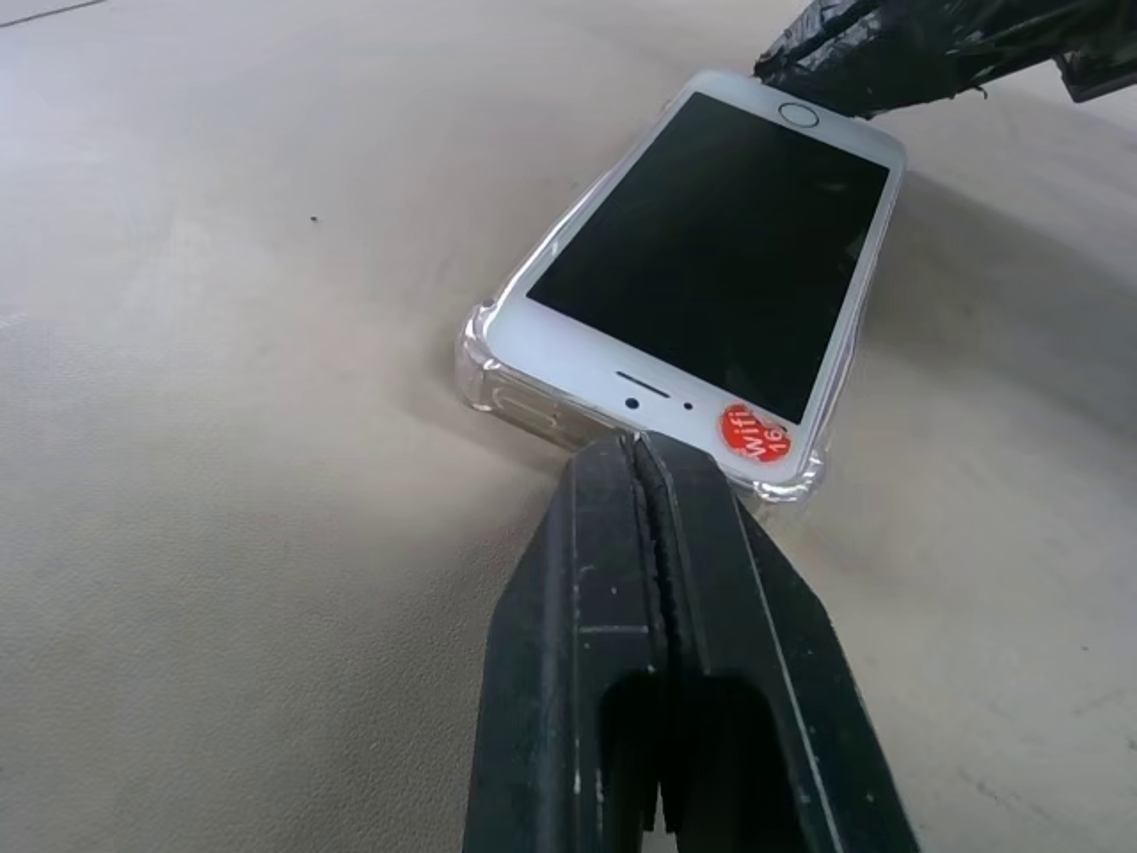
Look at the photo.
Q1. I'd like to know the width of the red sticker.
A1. Looks like 11 millimetres.

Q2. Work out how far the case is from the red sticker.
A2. approx 41 millimetres

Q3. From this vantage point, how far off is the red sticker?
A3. 108 millimetres from the camera.

